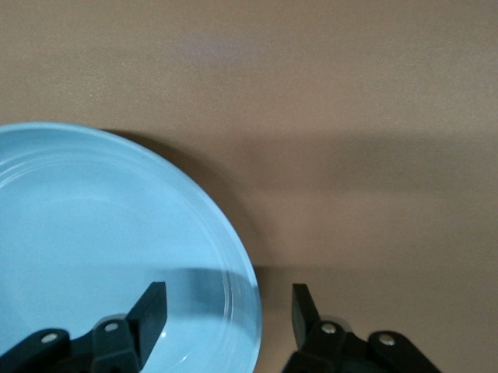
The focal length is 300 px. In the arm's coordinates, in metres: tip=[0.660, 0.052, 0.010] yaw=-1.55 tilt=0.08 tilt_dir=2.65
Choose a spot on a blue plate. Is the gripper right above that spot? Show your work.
Blue plate: at (103, 219)
Where the gripper would land: (231, 297)
Error right in the picture ≈ -0.068 m
Error up in the picture ≈ 0.043 m
Picture right, in the arm's axes = (cos(yaw), sin(yaw)) = (cos(-1.55), sin(-1.55)) = (0.021, -1.000)
Picture up, in the arm's axes = (-sin(yaw), cos(yaw)) = (1.000, 0.021)
Move = error right × picture right + error up × picture up = -0.068 × (0.021, -1.000) + 0.043 × (1.000, 0.021) = (0.042, 0.069) m
Target = tip + move = (0.660, 0.052) + (0.042, 0.069) = (0.702, 0.121) m
Length of the move = √(0.042² + 0.069²) = 0.081 m
Lined up (within 0.02 m)? 0.081 ≥ 0.02, so no
